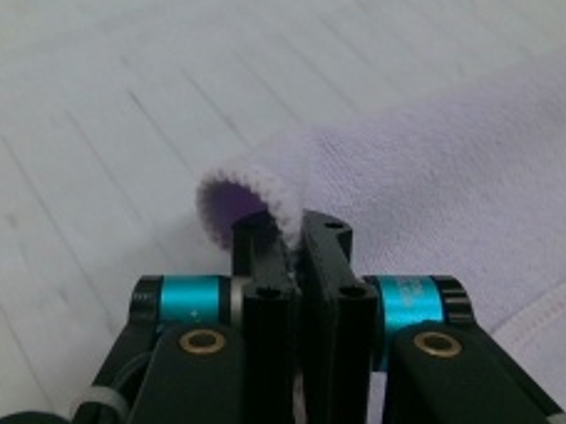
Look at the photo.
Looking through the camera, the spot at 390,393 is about 7 cm away.
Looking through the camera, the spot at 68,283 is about 12 cm away.
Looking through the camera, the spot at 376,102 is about 18 cm away.
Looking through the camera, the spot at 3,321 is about 11 cm away.
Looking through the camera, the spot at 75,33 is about 17 cm away.
